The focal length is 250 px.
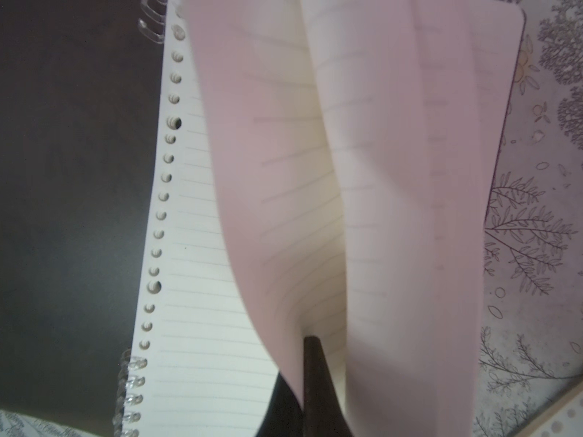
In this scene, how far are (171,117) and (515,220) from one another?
202 millimetres

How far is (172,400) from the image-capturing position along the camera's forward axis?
0.480ft

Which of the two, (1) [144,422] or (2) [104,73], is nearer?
(2) [104,73]

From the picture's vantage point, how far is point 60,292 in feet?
0.443

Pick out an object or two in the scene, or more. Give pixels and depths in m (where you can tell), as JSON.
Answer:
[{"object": "flat lined sheet", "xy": [198, 321], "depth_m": 0.143}, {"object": "lifted page", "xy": [278, 189]}]

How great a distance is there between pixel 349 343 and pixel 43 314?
158 millimetres

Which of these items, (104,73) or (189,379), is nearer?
(104,73)

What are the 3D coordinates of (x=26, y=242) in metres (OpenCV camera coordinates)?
(-0.134, 0.011, 0.131)

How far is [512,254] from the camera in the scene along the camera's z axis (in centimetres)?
14.0

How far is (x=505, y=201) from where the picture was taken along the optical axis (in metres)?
0.140

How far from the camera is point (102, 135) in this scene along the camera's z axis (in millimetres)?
129

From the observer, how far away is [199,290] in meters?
0.141

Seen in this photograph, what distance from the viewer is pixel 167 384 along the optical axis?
0.477ft

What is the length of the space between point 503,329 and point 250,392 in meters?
0.154

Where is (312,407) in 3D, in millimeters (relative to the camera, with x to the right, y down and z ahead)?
(6, 46, 64)

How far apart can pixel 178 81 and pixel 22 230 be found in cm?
10.5

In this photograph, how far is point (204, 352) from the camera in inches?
5.71
